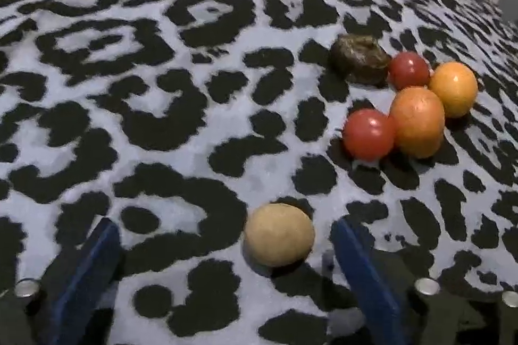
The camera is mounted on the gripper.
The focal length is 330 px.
To fit around the tan fruit, the fingers should spread 1.1 inches.
